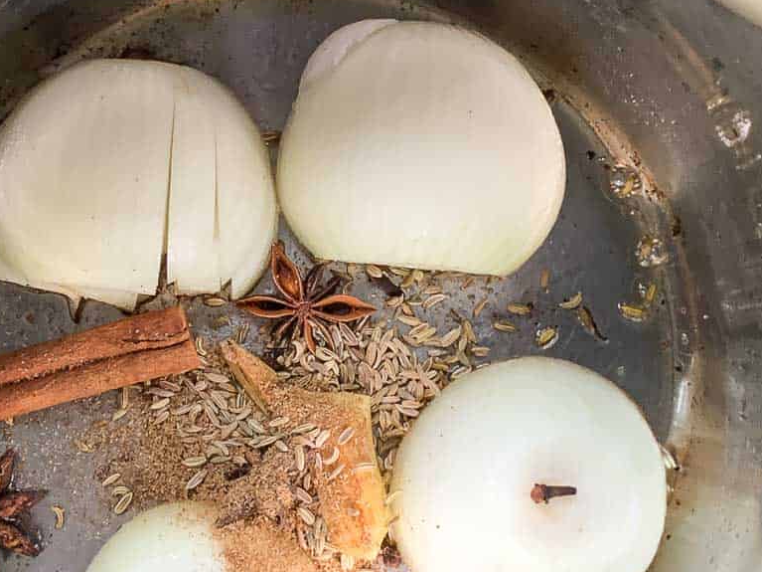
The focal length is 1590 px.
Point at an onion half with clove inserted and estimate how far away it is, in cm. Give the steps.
Location: (528, 492)
Edge pixels: (397, 540), (658, 445)
Span in pixels = √((658 − 397)² + (540 − 445)²) = 278 px
Real span ≈ 6.2 cm
Distance = focal length × real span / span in pixels = 1590 × 6.2 / 278 = 35.5 cm
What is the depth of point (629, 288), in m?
0.394
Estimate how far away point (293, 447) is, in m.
0.373
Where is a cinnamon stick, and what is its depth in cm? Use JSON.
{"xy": [53, 359], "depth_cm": 37.7}
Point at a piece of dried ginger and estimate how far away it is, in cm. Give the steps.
Location: (345, 434)
Edge pixels: (230, 341), (381, 545)
Span in pixels = √((381 − 230)² + (545 − 341)²) = 254 px
Real span ≈ 6.0 cm
Distance = focal length × real span / span in pixels = 1590 × 6.0 / 254 = 37.6 cm
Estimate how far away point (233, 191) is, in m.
0.360
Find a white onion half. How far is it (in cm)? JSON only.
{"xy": [125, 186], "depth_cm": 35.1}
